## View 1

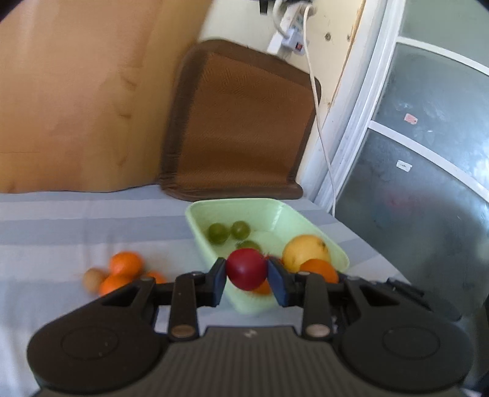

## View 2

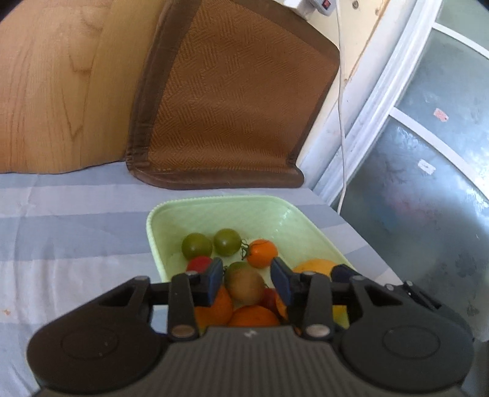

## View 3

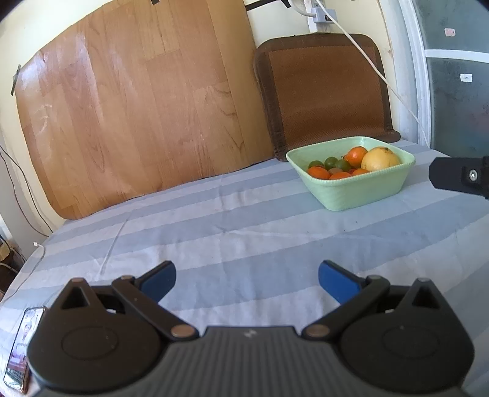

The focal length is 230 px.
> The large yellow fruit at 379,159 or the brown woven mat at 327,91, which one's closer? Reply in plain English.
The large yellow fruit is closer.
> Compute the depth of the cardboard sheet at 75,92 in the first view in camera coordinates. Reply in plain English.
The camera is 235mm from the cardboard sheet at 75,92 in the first view.
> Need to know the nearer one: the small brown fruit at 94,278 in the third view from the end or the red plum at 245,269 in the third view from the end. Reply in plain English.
The red plum is in front.
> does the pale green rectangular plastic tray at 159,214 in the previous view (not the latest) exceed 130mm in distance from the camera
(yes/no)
yes
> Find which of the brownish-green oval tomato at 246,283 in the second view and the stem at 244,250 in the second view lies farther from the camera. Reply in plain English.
Probably the stem.
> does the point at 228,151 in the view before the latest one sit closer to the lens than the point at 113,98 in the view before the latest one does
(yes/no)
no
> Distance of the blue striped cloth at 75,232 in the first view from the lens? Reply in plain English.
231mm.
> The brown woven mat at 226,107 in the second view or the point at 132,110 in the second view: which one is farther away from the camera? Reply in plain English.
It's the brown woven mat at 226,107 in the second view.
